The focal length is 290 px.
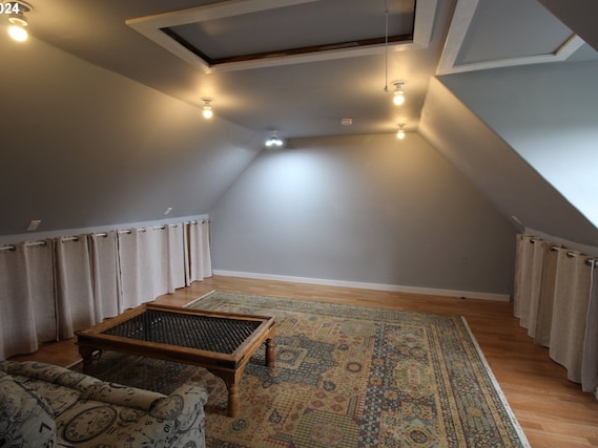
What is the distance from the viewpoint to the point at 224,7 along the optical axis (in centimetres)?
143

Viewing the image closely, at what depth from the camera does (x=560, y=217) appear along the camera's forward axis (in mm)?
2286

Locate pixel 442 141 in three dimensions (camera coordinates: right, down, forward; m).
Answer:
(1.72, -0.99, 3.37)

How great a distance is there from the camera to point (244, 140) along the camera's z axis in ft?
13.9

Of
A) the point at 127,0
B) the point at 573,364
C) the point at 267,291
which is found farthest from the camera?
the point at 267,291

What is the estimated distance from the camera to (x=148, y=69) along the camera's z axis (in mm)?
2131

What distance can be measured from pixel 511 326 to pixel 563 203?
1.93 metres

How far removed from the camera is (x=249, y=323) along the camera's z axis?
102 inches

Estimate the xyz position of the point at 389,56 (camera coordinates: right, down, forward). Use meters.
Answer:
(0.60, -1.12, 1.89)

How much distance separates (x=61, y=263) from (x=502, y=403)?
4.20m

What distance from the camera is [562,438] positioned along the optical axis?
5.73ft

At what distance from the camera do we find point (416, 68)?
6.80 feet

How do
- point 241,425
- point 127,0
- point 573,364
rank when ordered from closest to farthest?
1. point 127,0
2. point 241,425
3. point 573,364

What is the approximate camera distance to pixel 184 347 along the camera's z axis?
2.12 meters

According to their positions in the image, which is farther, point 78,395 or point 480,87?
point 480,87

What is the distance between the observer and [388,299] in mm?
4139

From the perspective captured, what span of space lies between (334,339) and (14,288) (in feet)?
10.2

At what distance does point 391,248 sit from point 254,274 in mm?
2447

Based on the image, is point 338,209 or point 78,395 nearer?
point 78,395

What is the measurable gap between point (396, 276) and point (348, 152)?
210 cm

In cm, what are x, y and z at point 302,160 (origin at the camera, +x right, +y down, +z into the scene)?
(6, -107, 479)

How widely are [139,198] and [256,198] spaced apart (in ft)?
6.34

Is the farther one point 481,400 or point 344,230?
point 344,230
